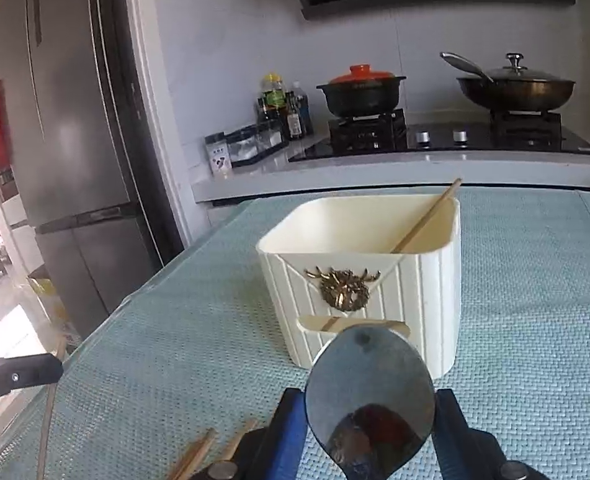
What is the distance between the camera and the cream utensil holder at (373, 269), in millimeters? 266 millimeters
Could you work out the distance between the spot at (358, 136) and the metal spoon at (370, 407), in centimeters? 96.1 centimeters
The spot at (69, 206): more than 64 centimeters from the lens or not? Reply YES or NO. YES
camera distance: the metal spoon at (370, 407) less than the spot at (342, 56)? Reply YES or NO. YES
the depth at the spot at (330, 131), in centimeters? 102.8 centimeters
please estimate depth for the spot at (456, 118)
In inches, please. 45.7 inches
